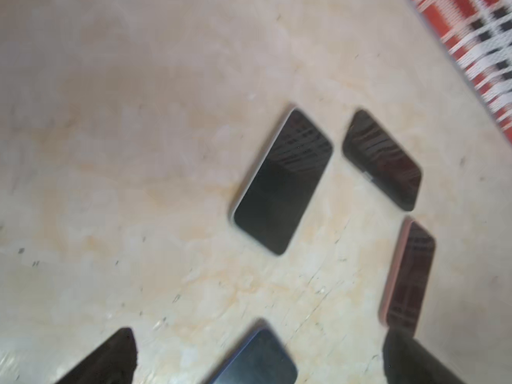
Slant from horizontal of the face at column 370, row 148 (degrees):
1
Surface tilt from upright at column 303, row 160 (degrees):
89
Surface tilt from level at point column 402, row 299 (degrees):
1
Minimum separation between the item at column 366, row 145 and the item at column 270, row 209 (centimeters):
3.0
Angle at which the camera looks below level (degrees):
62
